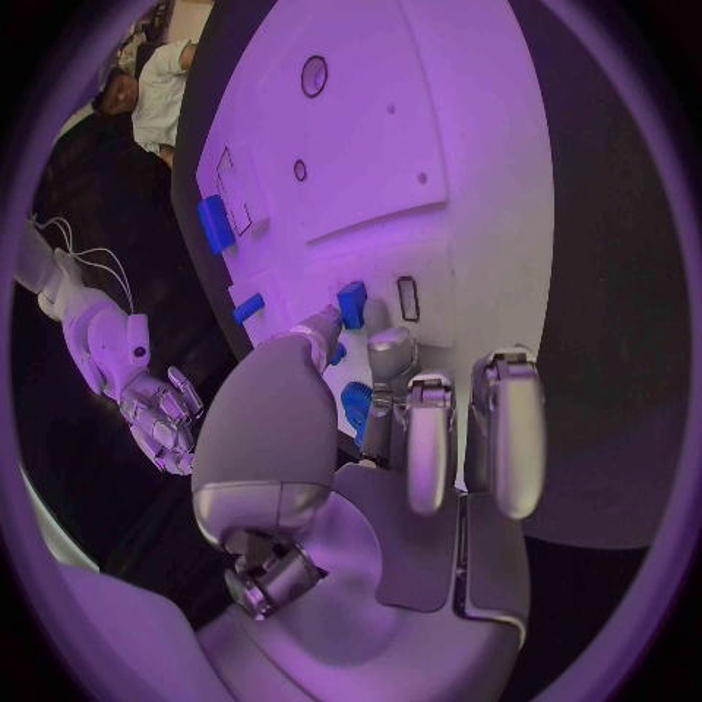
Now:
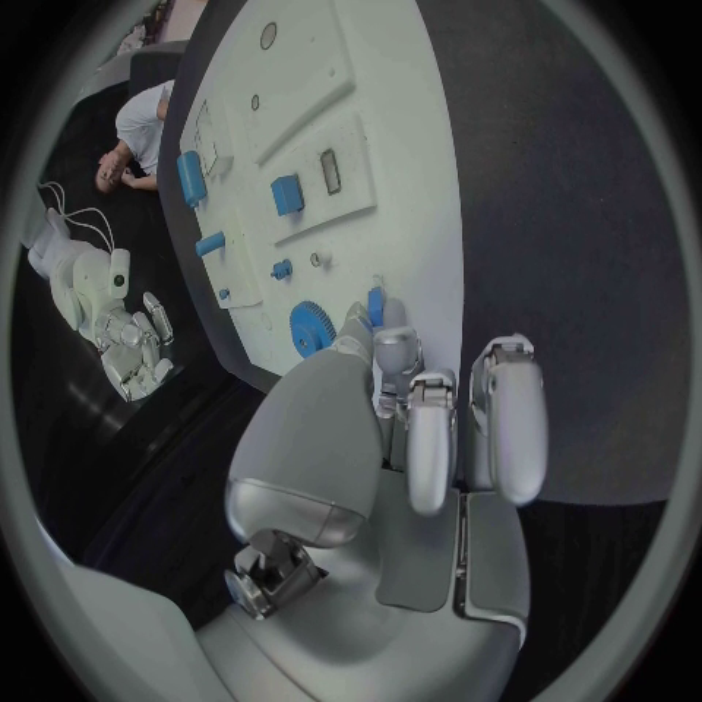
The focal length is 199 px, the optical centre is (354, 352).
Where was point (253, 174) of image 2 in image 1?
[299, 249]
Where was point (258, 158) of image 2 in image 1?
[307, 241]
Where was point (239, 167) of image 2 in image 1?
[278, 232]
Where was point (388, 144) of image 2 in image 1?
[478, 290]
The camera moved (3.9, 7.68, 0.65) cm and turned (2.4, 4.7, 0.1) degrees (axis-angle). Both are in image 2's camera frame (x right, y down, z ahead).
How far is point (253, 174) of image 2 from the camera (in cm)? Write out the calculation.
Same point in image 1: (299, 249)
Lens distortion: too large to triangulate
Depth: about 15.2 cm
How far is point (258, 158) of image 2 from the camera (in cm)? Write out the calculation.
Same point in image 1: (307, 241)
Lens distortion: too large to triangulate
Depth: about 13.2 cm
